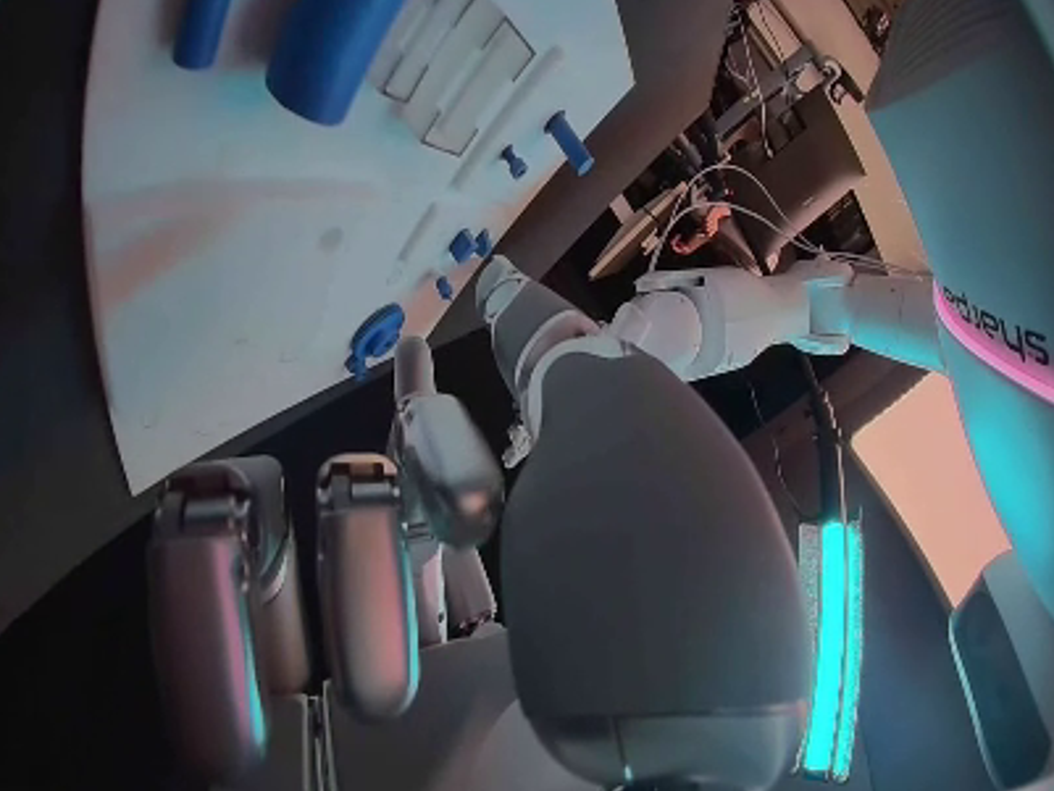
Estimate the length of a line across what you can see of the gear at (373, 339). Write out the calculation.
Physical size ≈ 7.3 cm
Edges: (346, 367), (402, 311)
Size in the image = sqrt((402 - 346)^2 + (367 - 311)^2) = 79 px
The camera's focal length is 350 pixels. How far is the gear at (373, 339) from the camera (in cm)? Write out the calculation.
Distance = focal length * physical size / size in the image = 350 * 7.3 / 79 = 32.3 cm
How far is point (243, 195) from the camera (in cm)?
11.6
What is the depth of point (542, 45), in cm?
16.6
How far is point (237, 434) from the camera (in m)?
0.262
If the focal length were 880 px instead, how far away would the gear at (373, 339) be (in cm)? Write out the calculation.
Distance = focal length * physical size / size in the image = 880 * 7.3 / 79 = 81.3 cm
